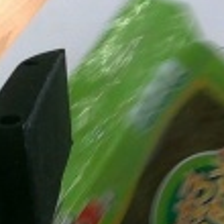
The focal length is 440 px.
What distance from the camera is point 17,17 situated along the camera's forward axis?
1.181 feet

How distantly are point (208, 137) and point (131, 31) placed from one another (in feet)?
0.177

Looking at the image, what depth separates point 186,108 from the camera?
0.576ft

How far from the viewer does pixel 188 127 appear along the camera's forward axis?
0.581 feet

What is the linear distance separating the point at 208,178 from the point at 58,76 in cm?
10.2

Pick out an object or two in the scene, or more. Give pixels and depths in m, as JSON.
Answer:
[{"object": "pack", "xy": [194, 210], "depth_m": 0.184}]

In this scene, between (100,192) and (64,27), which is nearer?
(100,192)

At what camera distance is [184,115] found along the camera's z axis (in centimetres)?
17.5

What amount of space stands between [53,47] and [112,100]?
6.28 inches

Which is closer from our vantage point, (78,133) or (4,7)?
(78,133)

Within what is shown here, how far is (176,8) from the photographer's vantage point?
17.9 cm

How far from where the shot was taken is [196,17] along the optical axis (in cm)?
29.8

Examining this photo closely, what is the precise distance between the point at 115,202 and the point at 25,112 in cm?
9.6

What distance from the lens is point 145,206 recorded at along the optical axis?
0.176m

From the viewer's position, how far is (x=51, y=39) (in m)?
0.324

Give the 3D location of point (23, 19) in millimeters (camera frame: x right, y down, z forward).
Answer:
(-70, -74, 356)

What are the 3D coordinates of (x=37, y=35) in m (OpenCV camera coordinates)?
(-0.054, -0.057, 0.329)

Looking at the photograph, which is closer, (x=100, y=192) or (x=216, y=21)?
(x=100, y=192)
